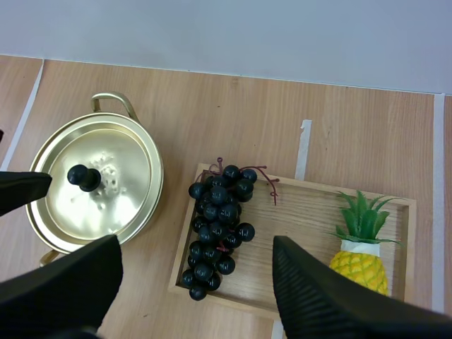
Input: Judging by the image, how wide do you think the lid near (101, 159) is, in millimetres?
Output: 171 mm.
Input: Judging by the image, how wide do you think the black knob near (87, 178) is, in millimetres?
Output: 22 mm.
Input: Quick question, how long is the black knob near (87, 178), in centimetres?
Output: 3.4 cm.
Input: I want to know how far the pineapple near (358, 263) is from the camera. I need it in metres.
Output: 0.268 m.
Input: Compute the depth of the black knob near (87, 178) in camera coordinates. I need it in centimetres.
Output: 29.8 cm.
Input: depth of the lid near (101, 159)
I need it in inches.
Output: 12.8 in.
